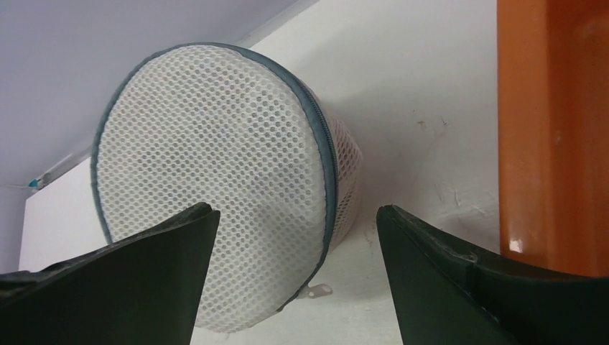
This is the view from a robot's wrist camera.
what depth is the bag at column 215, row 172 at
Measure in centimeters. Approximately 17.8 centimeters.
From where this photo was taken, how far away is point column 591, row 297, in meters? Around 0.045 meters.
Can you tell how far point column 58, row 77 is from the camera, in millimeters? 416 millimeters from the camera.
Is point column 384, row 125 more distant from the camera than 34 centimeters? no
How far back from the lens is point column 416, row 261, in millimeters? Depth: 102 millimeters.
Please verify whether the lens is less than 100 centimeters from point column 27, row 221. yes
